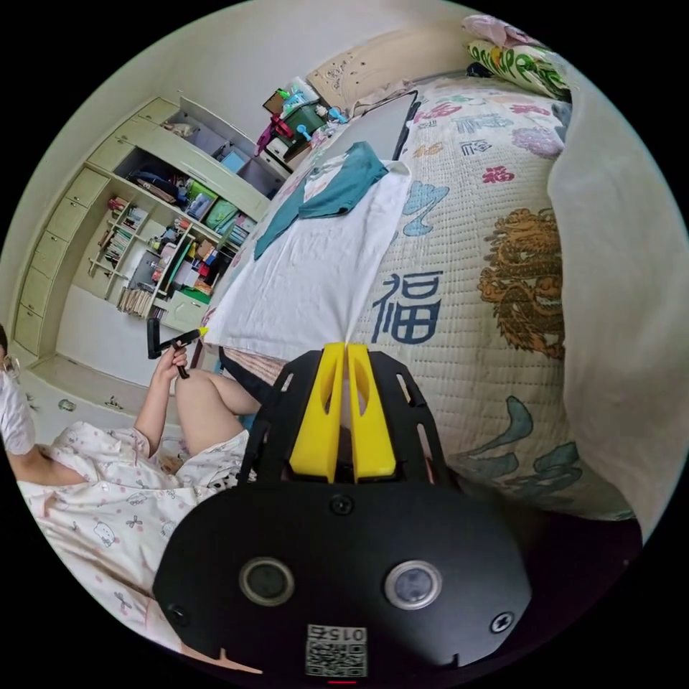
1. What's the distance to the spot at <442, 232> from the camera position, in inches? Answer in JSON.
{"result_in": 13.7}
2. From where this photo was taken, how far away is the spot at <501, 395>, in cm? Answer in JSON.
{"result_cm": 21.5}
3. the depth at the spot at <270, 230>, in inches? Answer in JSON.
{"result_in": 38.5}
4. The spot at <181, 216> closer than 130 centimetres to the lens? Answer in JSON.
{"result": false}
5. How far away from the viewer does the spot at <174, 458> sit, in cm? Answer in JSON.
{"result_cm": 140.5}
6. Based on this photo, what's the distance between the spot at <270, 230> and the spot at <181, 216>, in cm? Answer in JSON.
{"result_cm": 388.7}
